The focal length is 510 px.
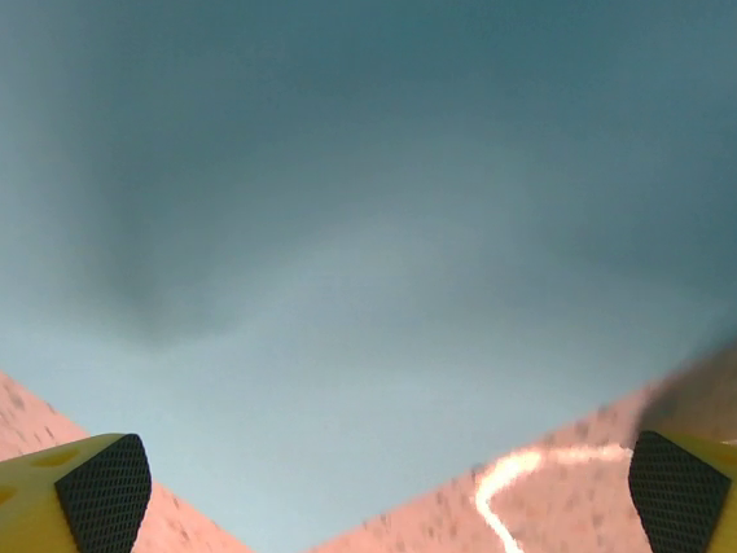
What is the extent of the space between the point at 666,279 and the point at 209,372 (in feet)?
0.304

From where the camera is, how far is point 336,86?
0.075 m

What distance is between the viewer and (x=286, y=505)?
0.441 feet

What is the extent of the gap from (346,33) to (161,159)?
4.0cm

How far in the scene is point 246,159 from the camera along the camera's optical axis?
8.5 cm

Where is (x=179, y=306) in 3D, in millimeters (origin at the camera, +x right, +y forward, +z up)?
(-39, 107, -6)

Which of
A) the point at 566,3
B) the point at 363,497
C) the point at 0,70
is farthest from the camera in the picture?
the point at 363,497

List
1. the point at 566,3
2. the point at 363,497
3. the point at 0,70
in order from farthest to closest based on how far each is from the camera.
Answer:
the point at 363,497 > the point at 0,70 > the point at 566,3

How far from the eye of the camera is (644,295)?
0.079 m

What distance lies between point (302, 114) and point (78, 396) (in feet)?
0.333

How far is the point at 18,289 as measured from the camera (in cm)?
11.7

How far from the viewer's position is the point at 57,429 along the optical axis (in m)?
0.143

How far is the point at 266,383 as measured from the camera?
0.112 meters

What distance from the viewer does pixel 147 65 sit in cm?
8.1

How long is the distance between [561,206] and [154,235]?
74mm

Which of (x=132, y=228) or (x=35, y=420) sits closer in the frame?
(x=132, y=228)

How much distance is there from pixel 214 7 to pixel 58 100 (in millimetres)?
36

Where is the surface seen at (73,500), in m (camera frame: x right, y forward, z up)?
(-0.043, 0.075, -0.033)

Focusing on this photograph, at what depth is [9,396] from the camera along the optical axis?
0.463 feet

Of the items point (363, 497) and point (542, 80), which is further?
point (363, 497)

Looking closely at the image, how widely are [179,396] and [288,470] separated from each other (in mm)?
32

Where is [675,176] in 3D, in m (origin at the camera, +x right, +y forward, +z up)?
(0.043, 0.069, 0.014)

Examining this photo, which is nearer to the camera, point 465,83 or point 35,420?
point 465,83
